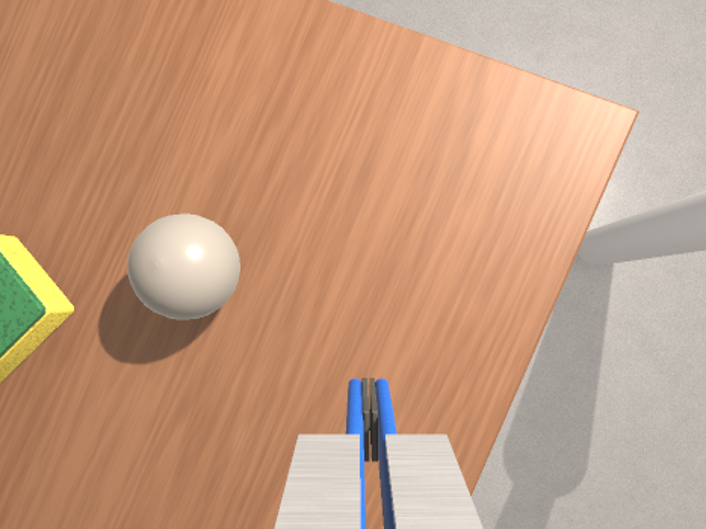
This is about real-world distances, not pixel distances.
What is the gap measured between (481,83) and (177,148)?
8.50 inches

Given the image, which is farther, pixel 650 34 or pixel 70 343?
pixel 650 34

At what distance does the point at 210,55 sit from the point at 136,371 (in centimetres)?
23.2

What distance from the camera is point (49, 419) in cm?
33.9

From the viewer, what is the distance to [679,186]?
114.2cm

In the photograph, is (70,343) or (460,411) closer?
(460,411)

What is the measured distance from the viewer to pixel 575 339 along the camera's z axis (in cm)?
114.9

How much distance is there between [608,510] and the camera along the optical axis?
3.664 ft

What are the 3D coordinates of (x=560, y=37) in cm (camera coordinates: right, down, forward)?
(52.1, -57.2, 119.6)

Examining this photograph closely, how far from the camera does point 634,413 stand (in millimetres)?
1123

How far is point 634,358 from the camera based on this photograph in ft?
3.709

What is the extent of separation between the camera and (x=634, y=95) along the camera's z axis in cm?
116.7

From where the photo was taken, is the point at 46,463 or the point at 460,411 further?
the point at 46,463

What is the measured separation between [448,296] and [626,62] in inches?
46.43

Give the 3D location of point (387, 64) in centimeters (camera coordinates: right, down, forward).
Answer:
(2.4, -13.7, 32.5)

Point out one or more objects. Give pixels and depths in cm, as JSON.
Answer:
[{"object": "sponge", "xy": [5, 310], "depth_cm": 31.1}, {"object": "ball", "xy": [183, 266], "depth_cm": 26.6}]

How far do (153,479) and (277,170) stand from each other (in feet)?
0.765

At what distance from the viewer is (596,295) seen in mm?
1149
